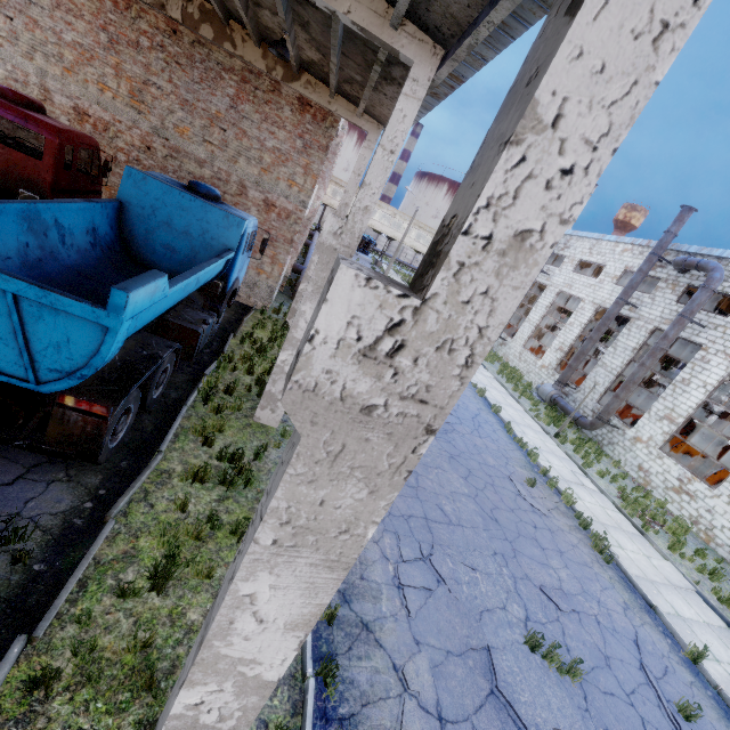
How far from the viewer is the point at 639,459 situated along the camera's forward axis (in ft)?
59.9

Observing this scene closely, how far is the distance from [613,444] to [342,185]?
42410 millimetres

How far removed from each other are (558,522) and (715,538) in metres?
9.35

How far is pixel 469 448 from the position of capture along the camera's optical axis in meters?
12.5

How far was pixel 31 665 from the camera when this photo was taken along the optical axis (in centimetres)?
357

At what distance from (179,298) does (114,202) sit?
142 inches

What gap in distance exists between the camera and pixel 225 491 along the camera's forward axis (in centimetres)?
642

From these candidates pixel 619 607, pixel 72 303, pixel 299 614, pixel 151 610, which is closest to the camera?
pixel 299 614

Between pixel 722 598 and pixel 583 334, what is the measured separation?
667 inches

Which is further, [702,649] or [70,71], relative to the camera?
[70,71]

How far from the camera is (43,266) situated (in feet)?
20.5

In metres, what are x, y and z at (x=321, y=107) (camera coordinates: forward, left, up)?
(12.59, 1.52, 8.87)

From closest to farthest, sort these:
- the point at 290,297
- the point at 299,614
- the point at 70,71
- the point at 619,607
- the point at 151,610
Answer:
the point at 299,614
the point at 151,610
the point at 619,607
the point at 70,71
the point at 290,297

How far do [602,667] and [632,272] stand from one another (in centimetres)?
2320

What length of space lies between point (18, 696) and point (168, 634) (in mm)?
1272

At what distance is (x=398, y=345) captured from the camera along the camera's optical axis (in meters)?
1.58

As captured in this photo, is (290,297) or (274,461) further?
(290,297)

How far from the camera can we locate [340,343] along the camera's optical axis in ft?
5.08

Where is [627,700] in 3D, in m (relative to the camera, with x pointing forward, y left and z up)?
(6.34, -4.56, -5.83)

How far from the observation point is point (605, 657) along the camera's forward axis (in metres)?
6.97

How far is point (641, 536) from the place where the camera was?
1248 centimetres

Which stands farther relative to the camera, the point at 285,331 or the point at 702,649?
the point at 285,331

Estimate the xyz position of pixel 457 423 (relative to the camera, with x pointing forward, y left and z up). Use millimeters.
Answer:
(14008, -3568, -2254)
